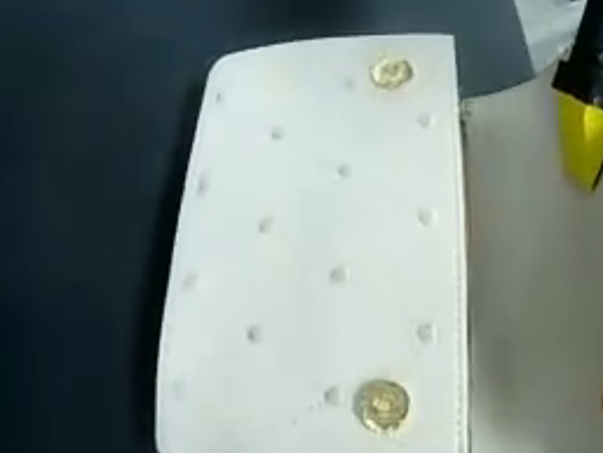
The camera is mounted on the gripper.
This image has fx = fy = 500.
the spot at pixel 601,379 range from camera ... 14.8 cm
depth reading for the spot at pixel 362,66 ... 22.8 cm
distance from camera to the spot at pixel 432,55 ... 22.1 cm
